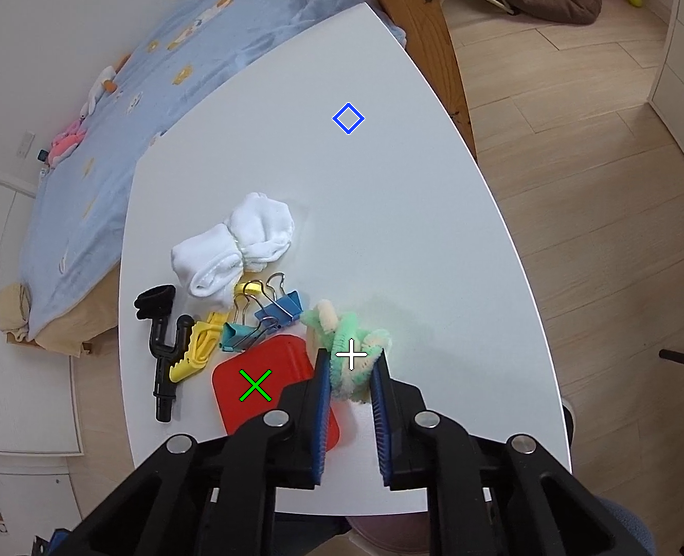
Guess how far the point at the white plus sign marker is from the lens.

From where the picture was taken, the point at the white plus sign marker is about 0.117 m away.

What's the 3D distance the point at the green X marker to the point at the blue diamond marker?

The point at the green X marker and the point at the blue diamond marker sit about 0.169 m from each other.

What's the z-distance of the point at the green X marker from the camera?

The point at the green X marker sits 0.147 m from the camera.

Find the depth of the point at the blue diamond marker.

The estimated depth of the point at the blue diamond marker from the camera is 0.187 m.

